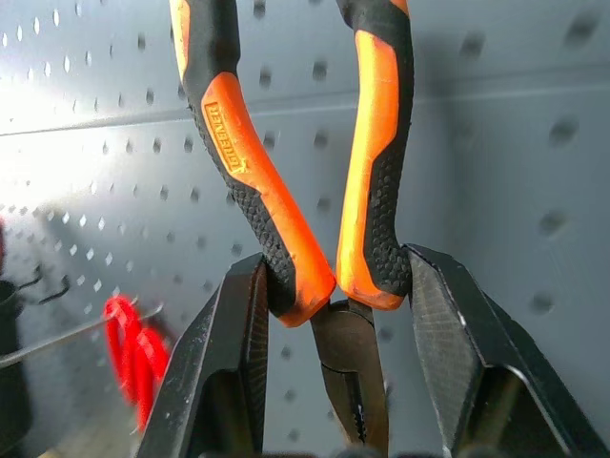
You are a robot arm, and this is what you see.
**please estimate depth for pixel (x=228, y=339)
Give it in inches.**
I'd estimate 2.6 inches.

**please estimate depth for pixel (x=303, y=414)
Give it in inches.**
I'd estimate 7.0 inches.

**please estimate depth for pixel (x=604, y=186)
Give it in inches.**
I'd estimate 3.9 inches.

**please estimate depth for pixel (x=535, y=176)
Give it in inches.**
I'd estimate 4.1 inches.

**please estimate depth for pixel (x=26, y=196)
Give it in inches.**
I'd estimate 11.9 inches.

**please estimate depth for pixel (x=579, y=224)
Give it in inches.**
I'd estimate 4.0 inches.

